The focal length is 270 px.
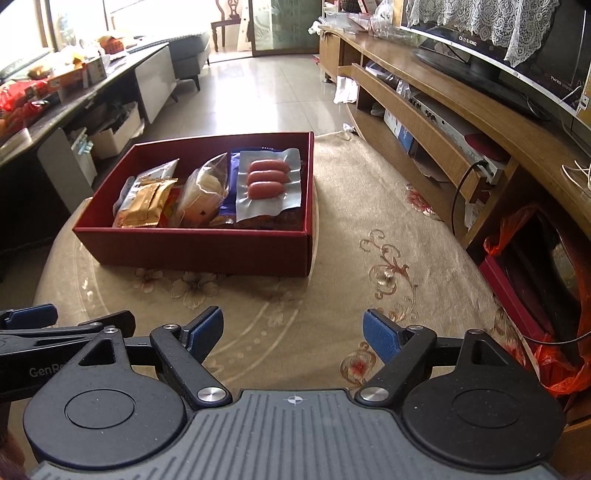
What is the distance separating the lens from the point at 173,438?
40mm

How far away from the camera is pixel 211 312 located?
0.117m

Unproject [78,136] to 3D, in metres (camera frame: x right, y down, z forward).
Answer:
(-0.595, -0.309, 0.530)

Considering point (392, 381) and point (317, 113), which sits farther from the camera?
point (317, 113)

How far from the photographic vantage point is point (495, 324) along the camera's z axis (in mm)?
236

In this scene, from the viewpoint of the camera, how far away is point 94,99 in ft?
1.724

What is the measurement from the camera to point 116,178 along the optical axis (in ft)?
1.031

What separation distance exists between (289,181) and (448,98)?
1.078 ft

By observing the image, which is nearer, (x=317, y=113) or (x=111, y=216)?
(x=111, y=216)

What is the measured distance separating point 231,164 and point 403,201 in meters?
0.224

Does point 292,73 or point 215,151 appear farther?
point 292,73

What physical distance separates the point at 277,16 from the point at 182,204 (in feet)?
8.585

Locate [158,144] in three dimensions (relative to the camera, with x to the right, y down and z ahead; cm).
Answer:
(-20.2, -15.5, 34.8)

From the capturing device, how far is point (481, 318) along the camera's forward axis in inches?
9.51

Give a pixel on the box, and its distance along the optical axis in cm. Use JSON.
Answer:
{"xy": [200, 251], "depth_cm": 25.3}

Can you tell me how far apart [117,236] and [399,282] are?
0.978ft

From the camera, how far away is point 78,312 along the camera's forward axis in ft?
0.813

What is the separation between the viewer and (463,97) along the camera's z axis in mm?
373
